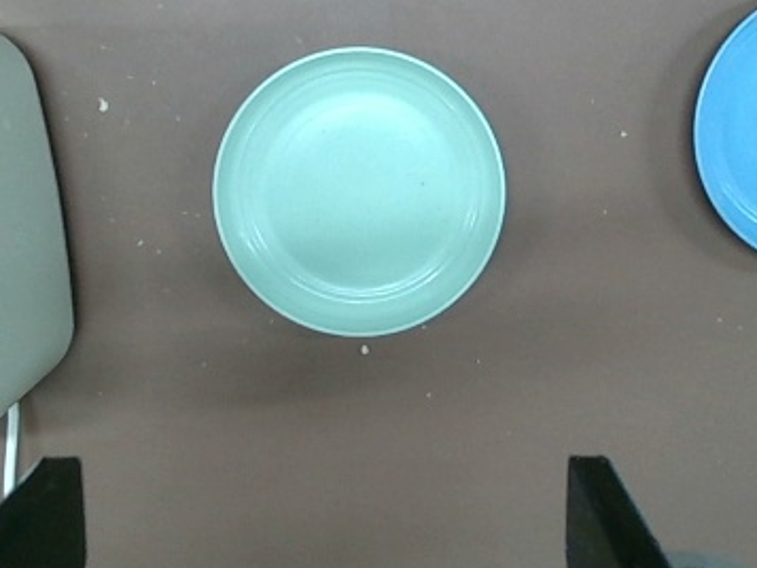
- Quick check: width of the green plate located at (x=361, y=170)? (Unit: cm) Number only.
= 19.7
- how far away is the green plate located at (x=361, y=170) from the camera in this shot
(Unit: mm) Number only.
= 576
